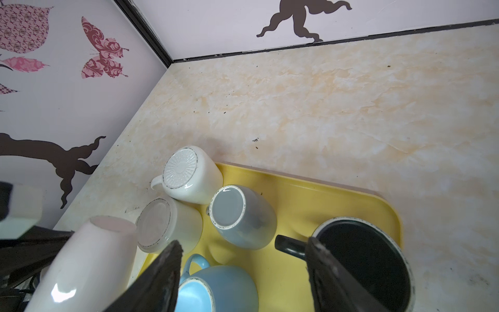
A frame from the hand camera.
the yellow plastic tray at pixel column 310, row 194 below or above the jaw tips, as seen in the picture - above
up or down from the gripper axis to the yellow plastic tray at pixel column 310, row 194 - down
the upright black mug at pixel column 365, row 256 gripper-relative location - right 10.7 cm, down 6.0 cm, forward 3.8 cm
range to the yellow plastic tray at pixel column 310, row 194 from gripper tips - 22.3 cm
